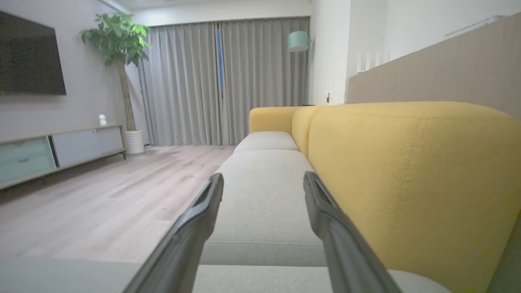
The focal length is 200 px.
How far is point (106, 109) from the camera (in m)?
2.785
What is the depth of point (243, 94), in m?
3.438
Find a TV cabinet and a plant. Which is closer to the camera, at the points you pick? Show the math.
TV cabinet: pixel (53, 150), depth ≈ 179.6 cm
Plant: pixel (118, 45), depth ≈ 256.5 cm
Compare the depths: 179.6 < 256.5
Answer: TV cabinet
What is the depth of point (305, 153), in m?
1.549
